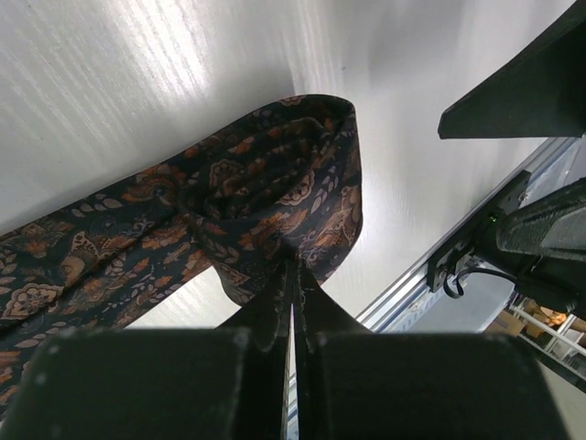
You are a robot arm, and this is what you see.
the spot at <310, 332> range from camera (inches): 2.8
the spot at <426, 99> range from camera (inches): 9.5
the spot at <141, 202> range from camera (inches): 5.4
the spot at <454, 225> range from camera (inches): 15.6
